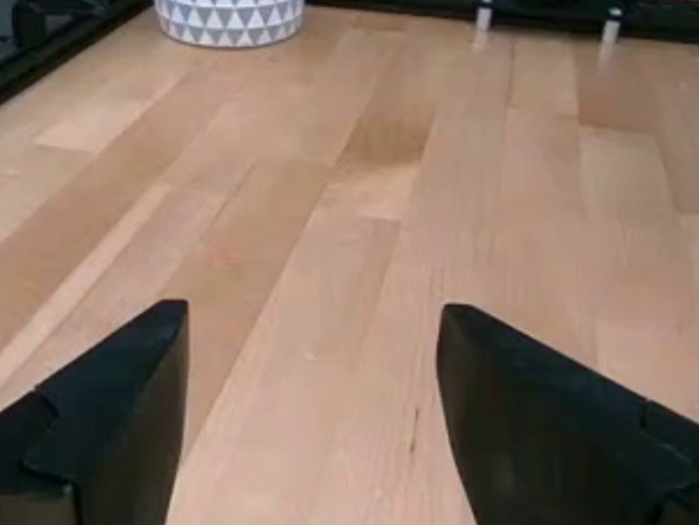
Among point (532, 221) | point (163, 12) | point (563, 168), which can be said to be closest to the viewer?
point (532, 221)

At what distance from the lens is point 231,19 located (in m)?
0.604

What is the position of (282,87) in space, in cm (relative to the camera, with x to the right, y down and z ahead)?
(-5.1, -13.1, 55.2)

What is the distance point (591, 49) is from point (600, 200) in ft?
0.878

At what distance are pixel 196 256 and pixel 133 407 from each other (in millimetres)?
300

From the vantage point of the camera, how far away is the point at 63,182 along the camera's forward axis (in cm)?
41.7

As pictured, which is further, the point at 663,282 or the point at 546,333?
the point at 663,282

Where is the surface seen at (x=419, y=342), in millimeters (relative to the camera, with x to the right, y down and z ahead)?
(28, 33, 329)

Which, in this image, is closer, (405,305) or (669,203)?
(405,305)

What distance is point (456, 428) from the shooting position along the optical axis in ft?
0.333

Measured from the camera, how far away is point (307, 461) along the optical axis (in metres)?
0.271

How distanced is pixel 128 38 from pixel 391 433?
46.8 cm

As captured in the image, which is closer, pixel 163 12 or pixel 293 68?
pixel 293 68

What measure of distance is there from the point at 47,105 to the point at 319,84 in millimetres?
199

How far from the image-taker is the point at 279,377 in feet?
1.000

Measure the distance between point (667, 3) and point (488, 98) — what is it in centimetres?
27.6

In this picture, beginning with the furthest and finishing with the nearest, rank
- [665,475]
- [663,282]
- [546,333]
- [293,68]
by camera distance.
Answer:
1. [293,68]
2. [663,282]
3. [546,333]
4. [665,475]

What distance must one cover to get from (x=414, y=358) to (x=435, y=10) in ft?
1.612

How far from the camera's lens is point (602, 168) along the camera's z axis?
18.73 inches

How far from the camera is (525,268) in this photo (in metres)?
0.381

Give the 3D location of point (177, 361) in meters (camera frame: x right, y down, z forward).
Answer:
(-0.022, 0.012, 0.093)

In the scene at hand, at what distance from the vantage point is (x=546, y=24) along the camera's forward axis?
0.701 metres

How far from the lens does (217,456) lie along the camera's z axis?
26.9 centimetres
